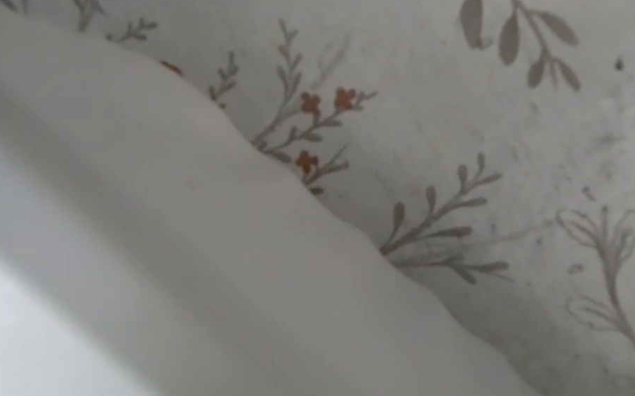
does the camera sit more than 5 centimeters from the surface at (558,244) Yes.
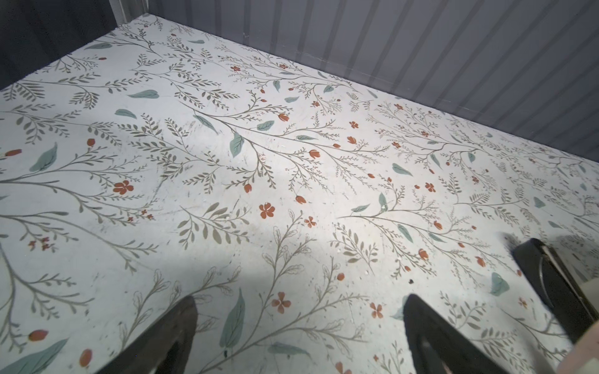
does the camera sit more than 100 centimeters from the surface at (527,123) No.
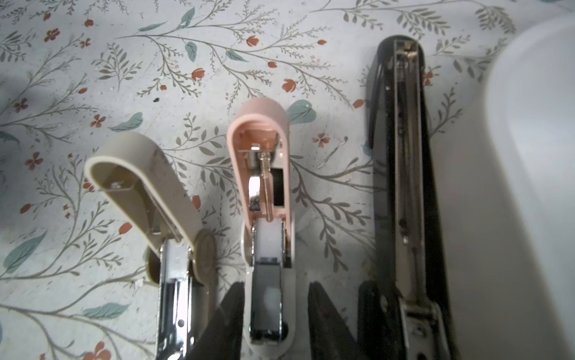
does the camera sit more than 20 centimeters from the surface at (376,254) No.
